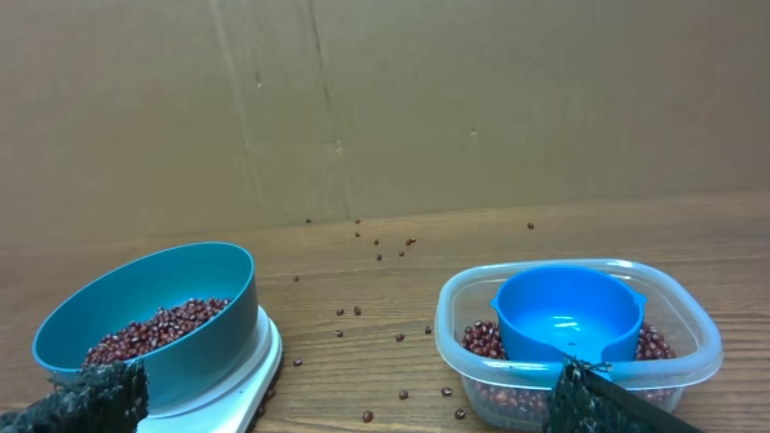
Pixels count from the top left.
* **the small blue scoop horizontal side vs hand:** Right
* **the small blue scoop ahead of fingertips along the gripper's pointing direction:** 18.7 centimeters
